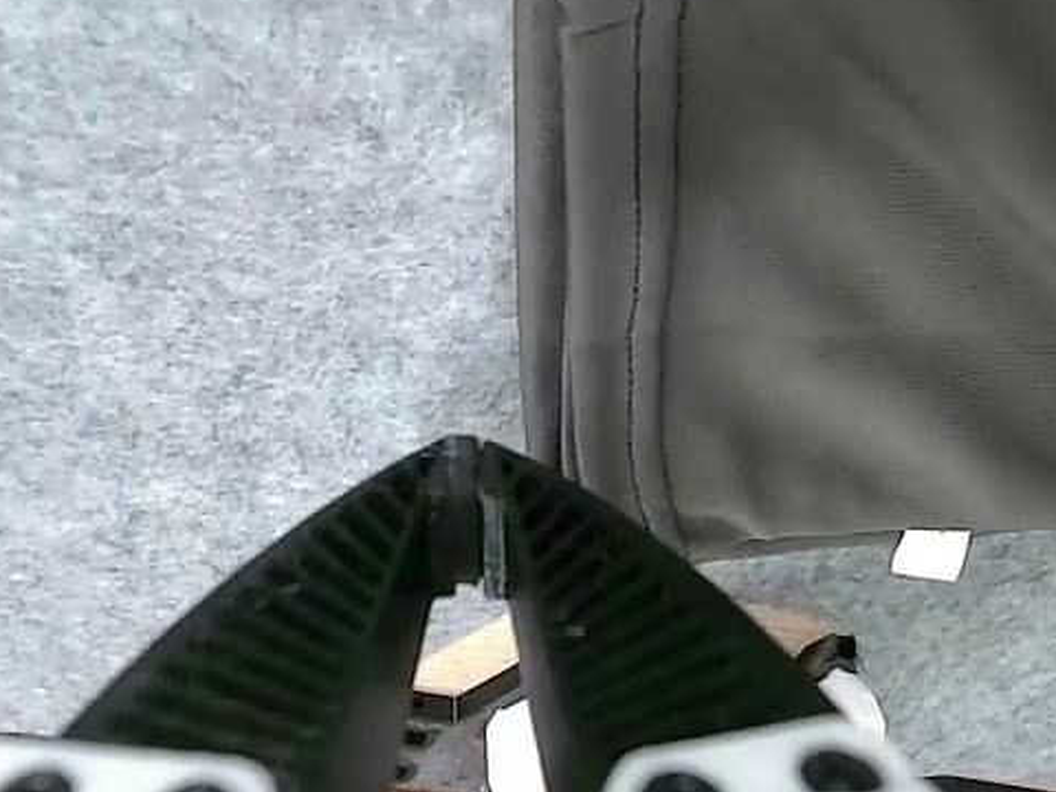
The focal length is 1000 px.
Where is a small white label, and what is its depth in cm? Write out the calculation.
Pixel: (927, 553)
Edge pixels: (892, 556), (966, 556)
Apparent size = 966 - 892 = 74 px
Actual size: about 1.8 cm
Depth = focal length * actual size / apparent size = 1000 * 1.8 / 74 = 24.3 cm
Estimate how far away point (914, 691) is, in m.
0.268
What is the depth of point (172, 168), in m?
0.162
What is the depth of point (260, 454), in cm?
20.1
